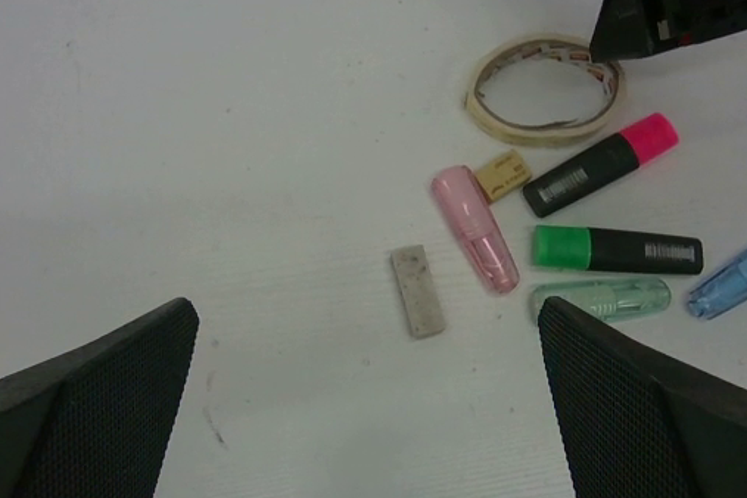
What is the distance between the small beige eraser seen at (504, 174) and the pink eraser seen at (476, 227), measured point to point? 4.0 cm
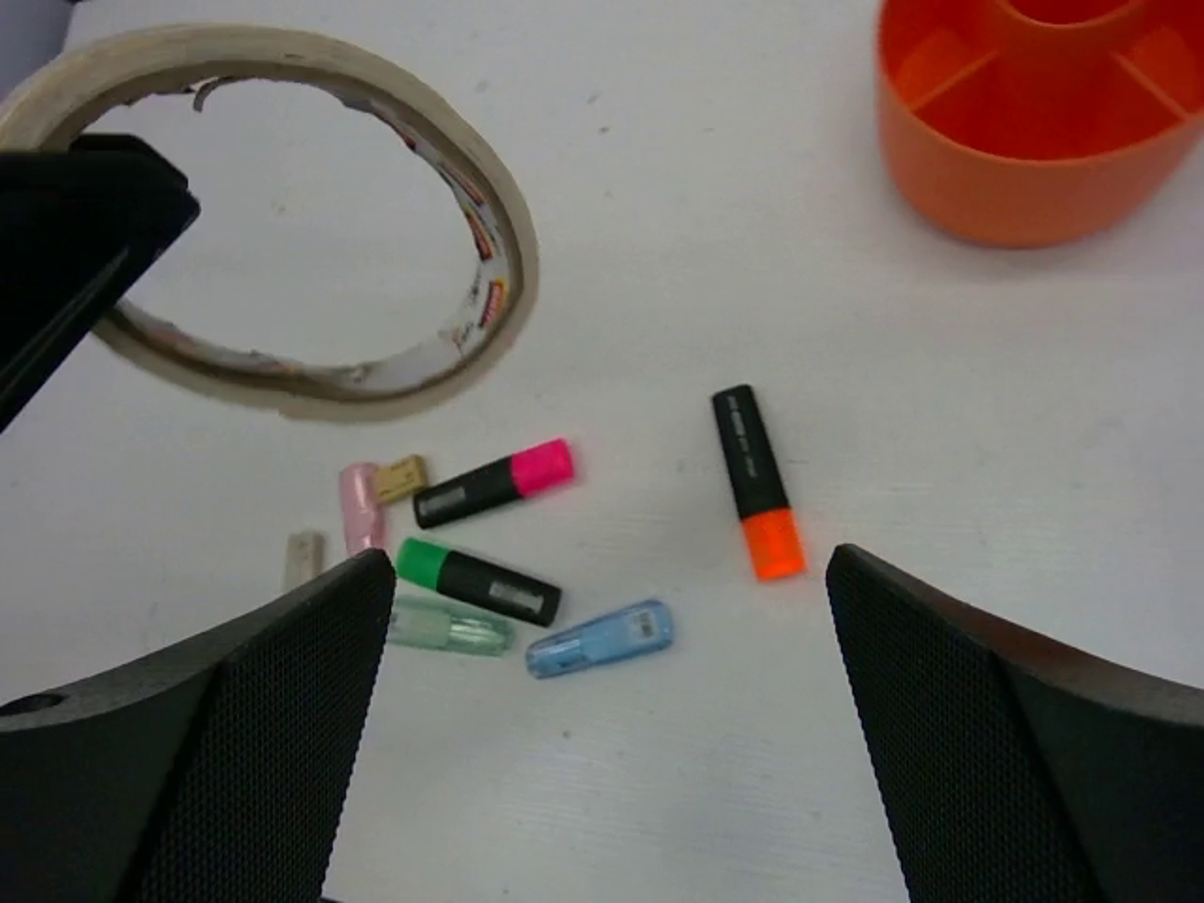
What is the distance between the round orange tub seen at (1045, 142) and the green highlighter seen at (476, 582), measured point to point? 35.8 cm
